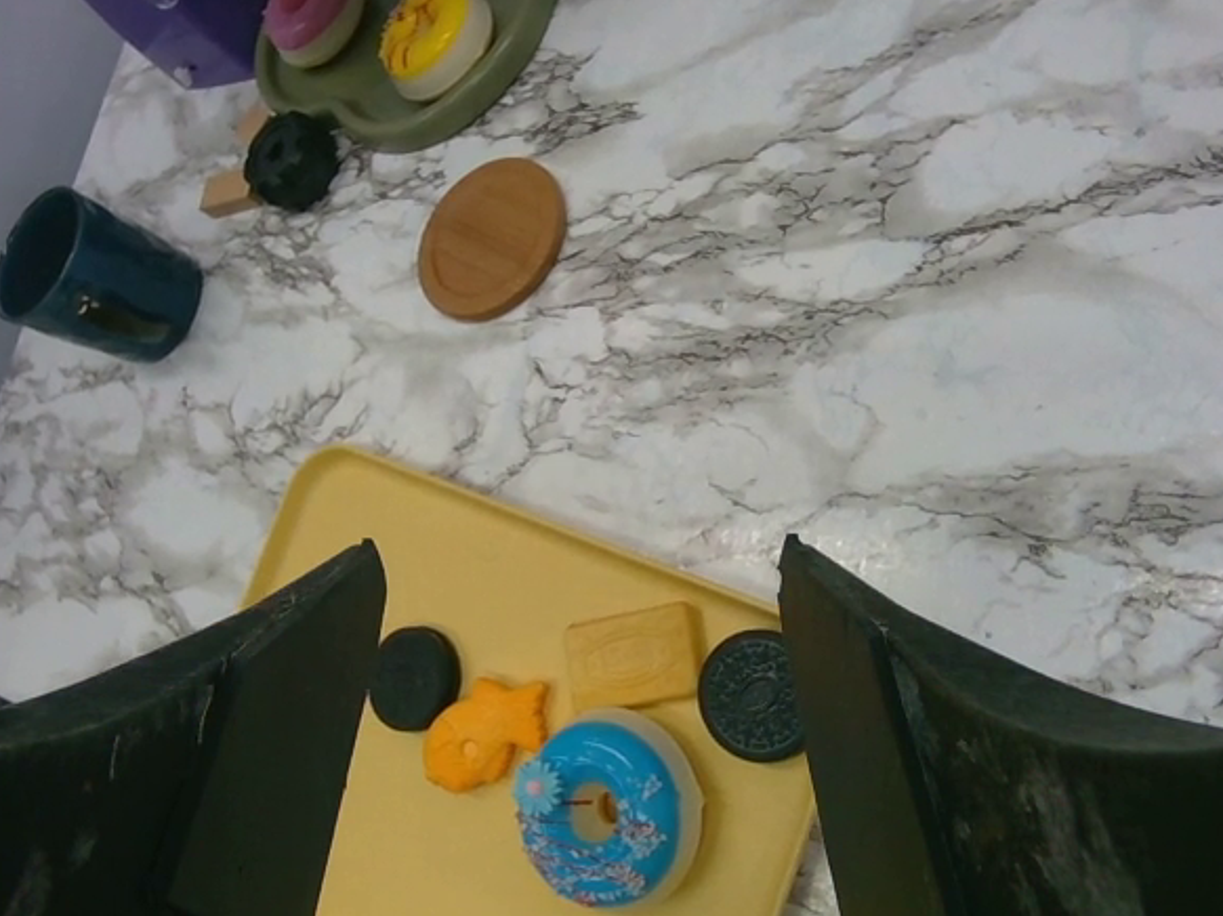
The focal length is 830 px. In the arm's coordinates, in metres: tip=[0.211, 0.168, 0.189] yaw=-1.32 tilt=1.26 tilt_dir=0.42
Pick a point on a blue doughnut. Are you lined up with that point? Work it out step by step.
Blue doughnut: at (614, 753)
Spot straight below the gripper: (834, 657)
Error right in the image: about -0.073 m
Error up in the image: about -0.031 m
Image right, in the arm's axes = (cos(yaw), sin(yaw)) = (cos(-1.32), sin(-1.32)) = (0.248, -0.969)
Image up, in the arm's axes = (-sin(yaw), cos(yaw)) = (0.969, 0.248)
Move = error right * image right + error up * image up = -0.073 * (0.248, -0.969) + (-0.031) * (0.969, 0.248) = (-0.048, 0.063) m
Goal = tip + move = (0.211, 0.168) + (-0.048, 0.063) = (0.163, 0.231) m
Length of the move = sqrt((-0.048)^2 + 0.063^2) = 0.079 m
Lined up (within 0.02 m)? 0.079 >= 0.02, so no
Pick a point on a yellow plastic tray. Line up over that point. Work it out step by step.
Yellow plastic tray: at (431, 879)
Spot straight below the gripper: (834, 657)
Error right in the image: about -0.178 m
Error up in the image: about -0.080 m
Image right, in the arm's axes = (cos(yaw), sin(yaw)) = (cos(-1.32), sin(-1.32)) = (0.248, -0.969)
Image up, in the arm's axes = (-sin(yaw), cos(yaw)) = (0.969, 0.248)
Move = error right * image right + error up * image up = -0.178 * (0.248, -0.969) + (-0.080) * (0.969, 0.248) = (-0.122, 0.153) m
Goal = tip + move = (0.211, 0.168) + (-0.122, 0.153) = (0.089, 0.321) m
Length of the move = sqrt((-0.122)^2 + 0.153^2) = 0.196 m
Lined up before the move (within 0.02 m)? 0.196 >= 0.02, so no
